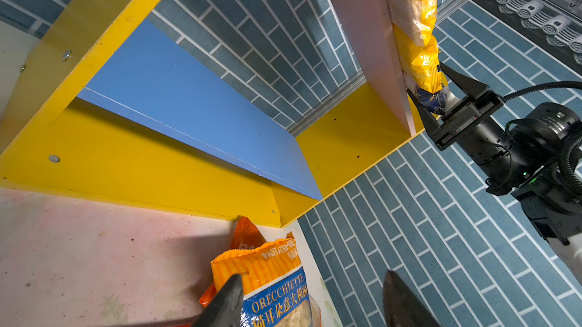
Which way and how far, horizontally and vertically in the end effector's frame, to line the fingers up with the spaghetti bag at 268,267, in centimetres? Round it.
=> It's 6 centimetres to the left and 22 centimetres down in the gripper's frame.
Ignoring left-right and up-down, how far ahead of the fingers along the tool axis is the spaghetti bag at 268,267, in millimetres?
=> 177 millimetres in the pointing direction.
